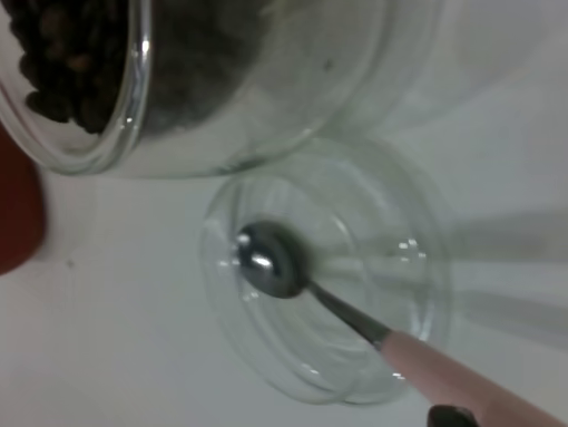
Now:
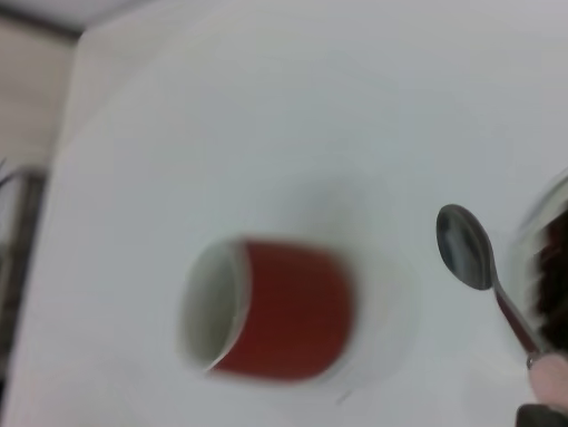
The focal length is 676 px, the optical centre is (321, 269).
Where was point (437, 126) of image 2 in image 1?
out of view
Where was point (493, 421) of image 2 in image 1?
[189, 242]
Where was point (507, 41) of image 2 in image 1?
out of view
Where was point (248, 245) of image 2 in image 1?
out of view
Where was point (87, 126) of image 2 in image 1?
out of view
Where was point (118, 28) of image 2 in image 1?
out of view
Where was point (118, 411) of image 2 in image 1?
out of view
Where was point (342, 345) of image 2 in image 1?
[47, 213]
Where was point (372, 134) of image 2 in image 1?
out of view
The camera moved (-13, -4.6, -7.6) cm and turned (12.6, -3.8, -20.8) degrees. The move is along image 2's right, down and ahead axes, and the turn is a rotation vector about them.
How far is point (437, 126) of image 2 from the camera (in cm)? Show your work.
Match in image 1: out of view, so can't triangulate
Estimated depth ≈ 41.9 cm
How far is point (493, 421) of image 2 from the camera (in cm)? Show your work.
Match in image 1: (189, 242)
Lens distortion: small
Corrected for the turn = (189, 242) rotated by (-12.6, 3.8, 20.8) degrees = (225, 351)
Shift in x = 225 - 493 = -268 px
Pixels from centre = 225 - 321 = -96 px
Depth = (focal length × move right - pixels from centre × move ahead) / shift = (676 × (-13) - (-96) × (-7.6)) / (-268) = (-8788 - 729.6) / (-268) = -9517.6 / (-268) = 35.5 cm
